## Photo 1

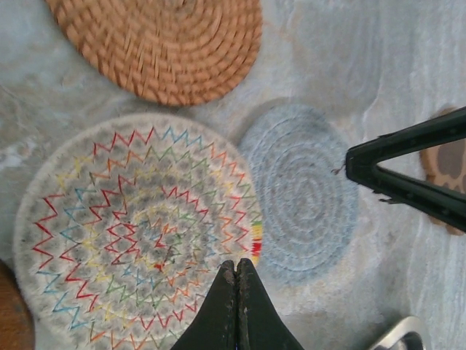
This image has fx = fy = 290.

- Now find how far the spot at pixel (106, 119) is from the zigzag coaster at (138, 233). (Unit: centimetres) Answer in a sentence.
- Between the zigzag coaster at (138, 233) and the spot at pixel (106, 119), the distance is 5.1 cm.
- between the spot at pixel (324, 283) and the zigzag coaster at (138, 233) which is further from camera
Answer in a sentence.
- Of the spot at pixel (324, 283) and the zigzag coaster at (138, 233), the more distant from the viewpoint is the spot at pixel (324, 283).
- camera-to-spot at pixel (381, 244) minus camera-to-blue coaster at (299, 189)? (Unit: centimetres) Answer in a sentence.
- The additional distance from the camera to the spot at pixel (381, 244), beyond the blue coaster at (299, 189), is 5.4 cm.
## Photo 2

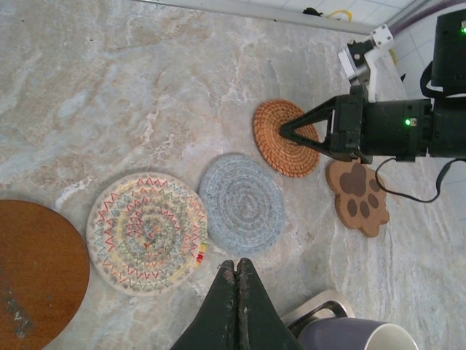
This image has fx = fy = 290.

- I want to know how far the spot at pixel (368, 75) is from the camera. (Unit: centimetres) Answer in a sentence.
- The spot at pixel (368, 75) appears at a camera distance of 30.2 cm.
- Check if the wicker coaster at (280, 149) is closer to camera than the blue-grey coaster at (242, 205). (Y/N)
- N.
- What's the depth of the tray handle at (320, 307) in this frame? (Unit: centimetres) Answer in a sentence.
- Along the camera's viewing axis, the tray handle at (320, 307) is 31.6 cm out.
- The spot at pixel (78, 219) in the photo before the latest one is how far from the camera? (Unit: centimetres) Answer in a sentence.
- The spot at pixel (78, 219) in the photo before the latest one appears at a camera distance of 11.0 cm.
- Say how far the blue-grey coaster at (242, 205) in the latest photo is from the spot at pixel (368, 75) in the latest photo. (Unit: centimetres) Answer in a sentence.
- The direct distance between the blue-grey coaster at (242, 205) in the latest photo and the spot at pixel (368, 75) in the latest photo works out to 19.3 cm.
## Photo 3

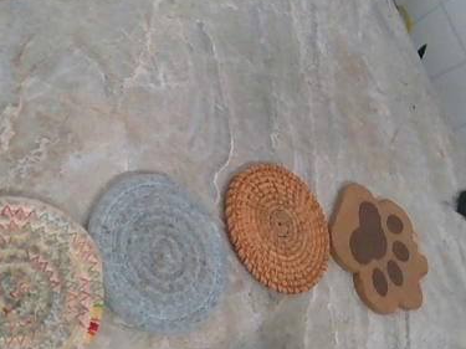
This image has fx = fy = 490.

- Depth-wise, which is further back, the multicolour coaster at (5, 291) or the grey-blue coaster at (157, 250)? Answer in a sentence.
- Measured from the camera, the farther of the multicolour coaster at (5, 291) and the grey-blue coaster at (157, 250) is the grey-blue coaster.
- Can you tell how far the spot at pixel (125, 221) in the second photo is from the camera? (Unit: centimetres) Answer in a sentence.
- Along the camera's viewing axis, the spot at pixel (125, 221) in the second photo is 24.2 cm out.
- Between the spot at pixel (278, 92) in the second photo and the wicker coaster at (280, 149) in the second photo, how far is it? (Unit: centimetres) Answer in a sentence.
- The distance of the wicker coaster at (280, 149) in the second photo from the spot at pixel (278, 92) in the second photo is about 8.9 cm.
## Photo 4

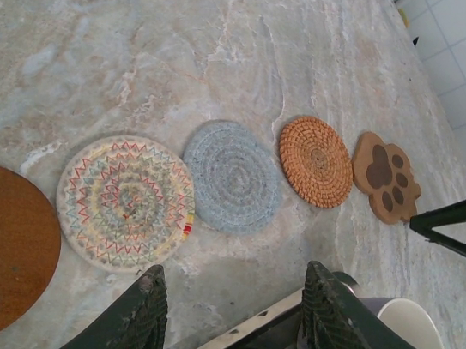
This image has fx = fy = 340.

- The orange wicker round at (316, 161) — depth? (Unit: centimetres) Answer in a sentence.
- The z-distance from the camera to the orange wicker round at (316, 161) is 37.5 cm.
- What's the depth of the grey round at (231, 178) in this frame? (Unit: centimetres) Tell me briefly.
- The grey round at (231, 178) sits 31.2 cm from the camera.
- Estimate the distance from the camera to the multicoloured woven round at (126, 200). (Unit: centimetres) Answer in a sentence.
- The depth at the multicoloured woven round at (126, 200) is 25.8 cm.
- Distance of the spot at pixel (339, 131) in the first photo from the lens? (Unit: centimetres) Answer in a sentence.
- From where the picture was taken, the spot at pixel (339, 131) in the first photo is about 19.7 cm away.
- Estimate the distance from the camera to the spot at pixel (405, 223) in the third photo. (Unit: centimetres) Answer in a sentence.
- The depth of the spot at pixel (405, 223) in the third photo is 49.6 cm.
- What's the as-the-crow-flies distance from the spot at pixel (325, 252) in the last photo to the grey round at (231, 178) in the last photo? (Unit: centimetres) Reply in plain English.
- Straight-line distance, the spot at pixel (325, 252) in the last photo to the grey round at (231, 178) in the last photo: 13.0 cm.
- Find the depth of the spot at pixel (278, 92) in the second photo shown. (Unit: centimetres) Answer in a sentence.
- From the lens, the spot at pixel (278, 92) in the second photo shown is about 38.8 cm away.
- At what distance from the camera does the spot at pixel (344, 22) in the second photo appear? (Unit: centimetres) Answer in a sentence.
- The depth of the spot at pixel (344, 22) in the second photo is 56.1 cm.
